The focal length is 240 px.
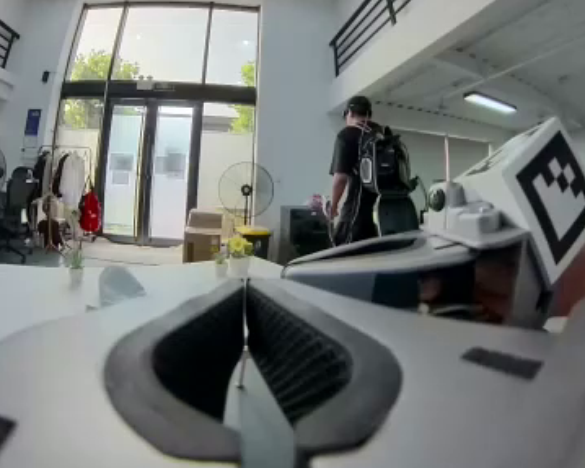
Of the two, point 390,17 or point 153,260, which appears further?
point 153,260

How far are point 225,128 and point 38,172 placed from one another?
294.6cm

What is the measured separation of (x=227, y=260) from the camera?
988mm

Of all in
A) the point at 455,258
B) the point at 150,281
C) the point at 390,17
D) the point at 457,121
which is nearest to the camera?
the point at 455,258

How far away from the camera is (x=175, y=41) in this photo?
2869mm

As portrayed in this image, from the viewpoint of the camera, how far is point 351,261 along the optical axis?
14.5 centimetres

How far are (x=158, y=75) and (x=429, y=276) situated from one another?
4315 mm

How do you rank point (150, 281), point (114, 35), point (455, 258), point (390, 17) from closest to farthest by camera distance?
1. point (455, 258)
2. point (150, 281)
3. point (390, 17)
4. point (114, 35)

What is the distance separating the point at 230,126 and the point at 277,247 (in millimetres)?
2003

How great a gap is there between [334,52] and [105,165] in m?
4.284

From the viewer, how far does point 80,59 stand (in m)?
2.424

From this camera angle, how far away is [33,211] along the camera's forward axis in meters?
2.213

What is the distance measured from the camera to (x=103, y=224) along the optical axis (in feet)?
10.508

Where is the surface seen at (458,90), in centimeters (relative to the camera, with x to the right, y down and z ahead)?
(250.8, -184.5, 289.7)

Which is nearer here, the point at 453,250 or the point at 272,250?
the point at 453,250

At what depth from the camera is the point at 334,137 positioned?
12.168 feet

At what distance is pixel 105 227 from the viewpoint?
3.220m

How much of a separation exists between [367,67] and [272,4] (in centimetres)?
224.7

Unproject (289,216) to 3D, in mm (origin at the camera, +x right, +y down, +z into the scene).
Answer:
(-36, -214, 3030)

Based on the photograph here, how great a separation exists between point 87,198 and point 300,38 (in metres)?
4.276

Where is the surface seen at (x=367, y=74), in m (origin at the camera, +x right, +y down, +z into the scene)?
(1.018, -1.893, 2.604)

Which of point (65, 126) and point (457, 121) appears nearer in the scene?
point (65, 126)

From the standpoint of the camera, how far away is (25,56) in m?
1.807
